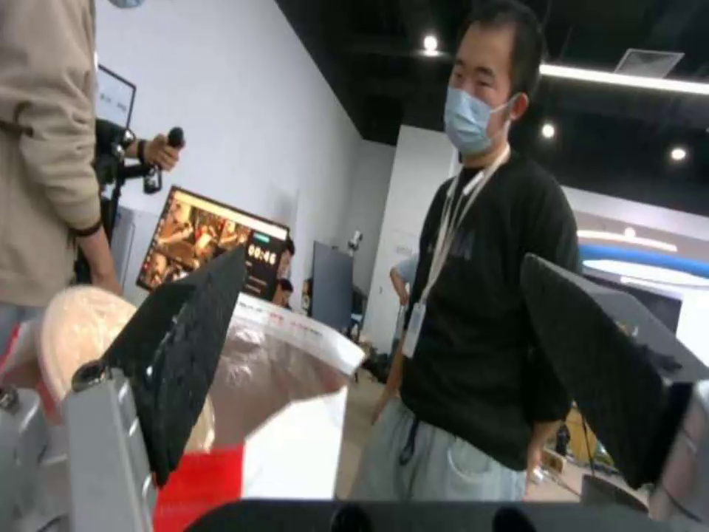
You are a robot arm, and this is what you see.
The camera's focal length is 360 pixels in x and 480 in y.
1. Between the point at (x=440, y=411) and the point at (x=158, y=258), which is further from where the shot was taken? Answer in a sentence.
It would be the point at (x=158, y=258).
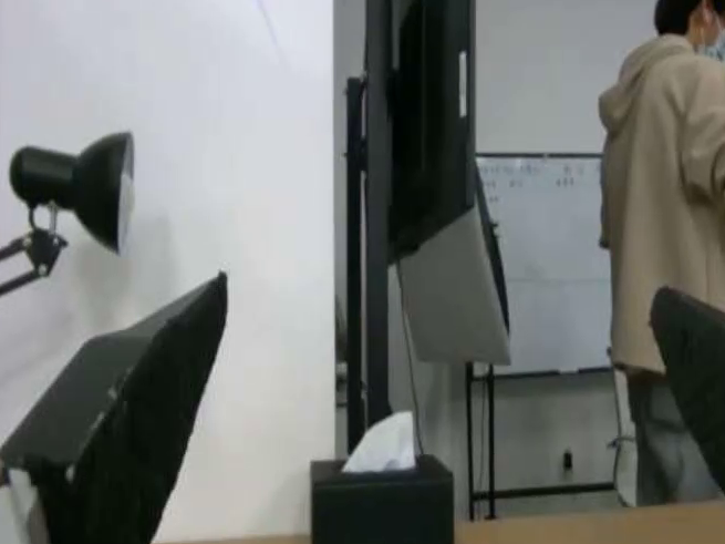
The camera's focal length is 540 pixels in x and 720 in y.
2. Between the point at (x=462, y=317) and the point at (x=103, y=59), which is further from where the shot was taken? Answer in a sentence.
It would be the point at (x=462, y=317).
